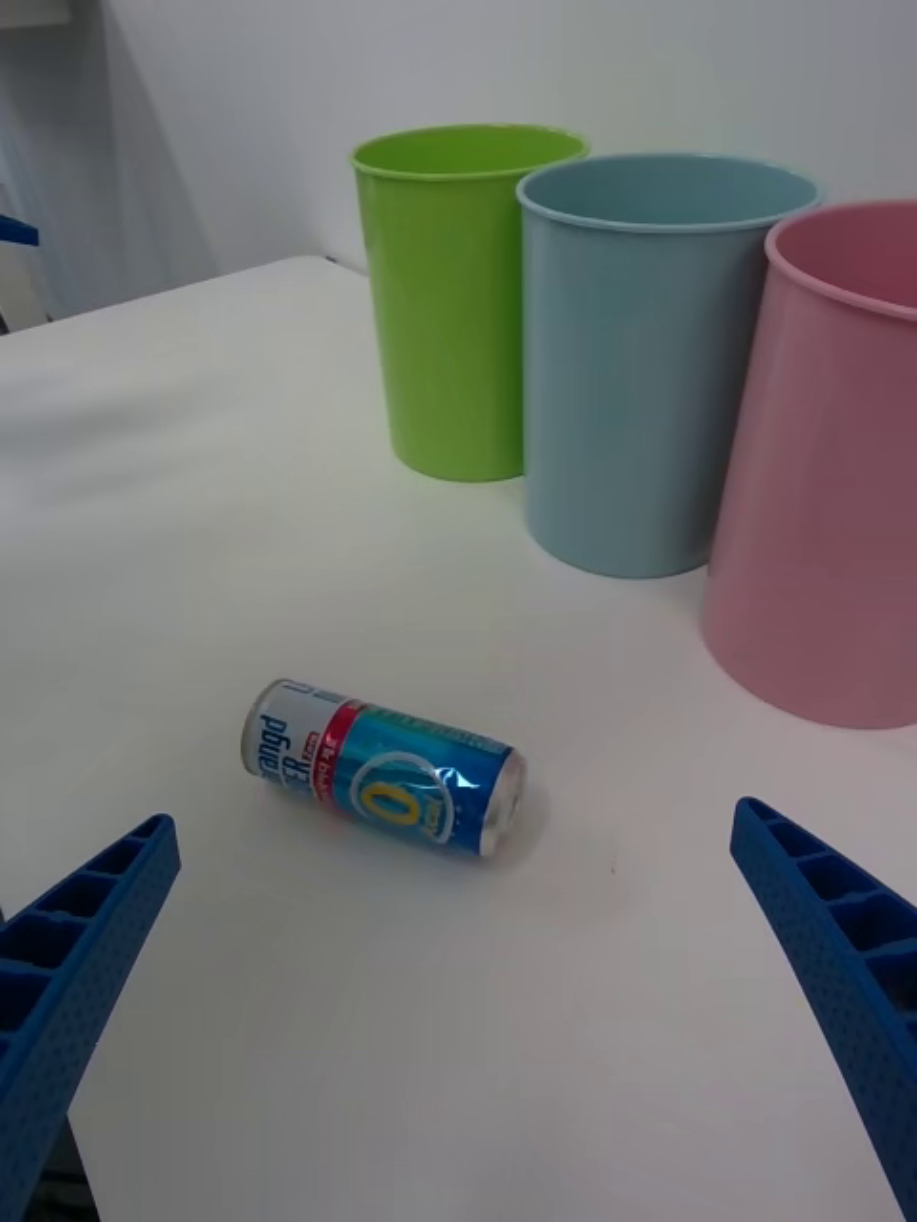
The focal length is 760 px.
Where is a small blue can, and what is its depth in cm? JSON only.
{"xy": [383, 766], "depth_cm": 34.6}
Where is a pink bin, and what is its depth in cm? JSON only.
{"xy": [830, 459], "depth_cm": 32.0}
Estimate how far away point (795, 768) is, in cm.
38.7
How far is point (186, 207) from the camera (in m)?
1.342
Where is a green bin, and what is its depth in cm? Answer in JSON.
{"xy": [459, 287], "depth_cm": 49.4}
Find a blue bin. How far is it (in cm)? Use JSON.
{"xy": [646, 354], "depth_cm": 39.7}
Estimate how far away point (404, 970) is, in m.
0.322
